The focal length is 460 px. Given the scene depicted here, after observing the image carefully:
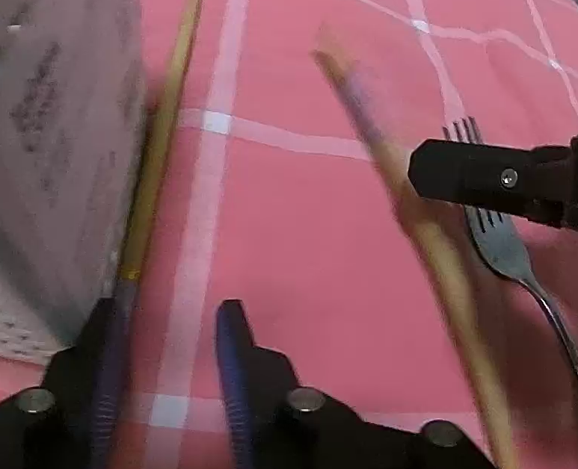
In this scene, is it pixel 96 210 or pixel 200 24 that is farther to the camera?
pixel 200 24

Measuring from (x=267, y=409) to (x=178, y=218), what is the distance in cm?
8.1

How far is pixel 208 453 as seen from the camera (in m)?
0.115

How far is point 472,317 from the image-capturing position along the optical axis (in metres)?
0.153

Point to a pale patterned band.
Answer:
[416,201]

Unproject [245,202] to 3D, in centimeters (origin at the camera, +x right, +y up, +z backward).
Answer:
(-1.5, 1.1, -15.6)

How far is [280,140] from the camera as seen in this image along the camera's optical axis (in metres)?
0.173

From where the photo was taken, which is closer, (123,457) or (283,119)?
(123,457)

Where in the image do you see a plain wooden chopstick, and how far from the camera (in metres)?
(168, 104), 0.169 metres

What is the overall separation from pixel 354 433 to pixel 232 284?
7.4 cm

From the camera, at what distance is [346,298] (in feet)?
0.479

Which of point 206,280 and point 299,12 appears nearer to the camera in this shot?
point 206,280

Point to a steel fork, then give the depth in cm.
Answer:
[551, 313], 15.9 cm

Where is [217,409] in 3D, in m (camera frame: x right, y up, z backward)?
(-0.018, -0.049, -0.121)

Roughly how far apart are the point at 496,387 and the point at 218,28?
19.0 centimetres

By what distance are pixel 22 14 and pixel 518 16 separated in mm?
320

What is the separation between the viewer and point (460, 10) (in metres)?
0.254

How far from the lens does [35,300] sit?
3.06 inches

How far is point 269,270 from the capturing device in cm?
14.5

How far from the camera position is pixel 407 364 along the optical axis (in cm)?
13.9
